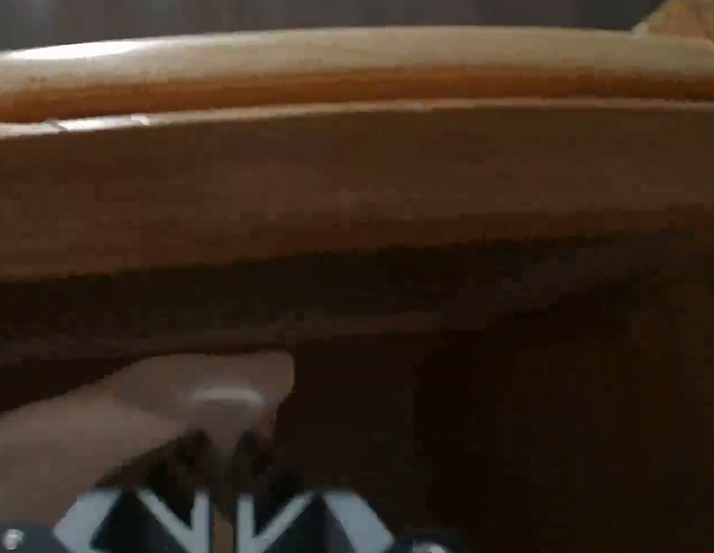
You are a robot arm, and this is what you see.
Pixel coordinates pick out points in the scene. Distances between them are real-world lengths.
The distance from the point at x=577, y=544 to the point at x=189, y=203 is 22.2 cm.
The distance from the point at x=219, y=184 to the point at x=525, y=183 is 5.2 cm.
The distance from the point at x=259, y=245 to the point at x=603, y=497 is 18.8 cm.
